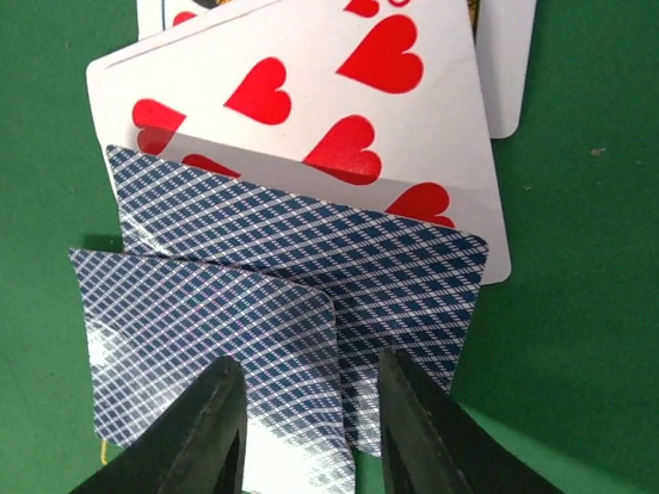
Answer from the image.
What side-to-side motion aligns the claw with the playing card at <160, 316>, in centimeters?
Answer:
Left: 3.9 centimeters
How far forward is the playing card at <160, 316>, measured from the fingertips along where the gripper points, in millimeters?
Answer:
25 millimeters
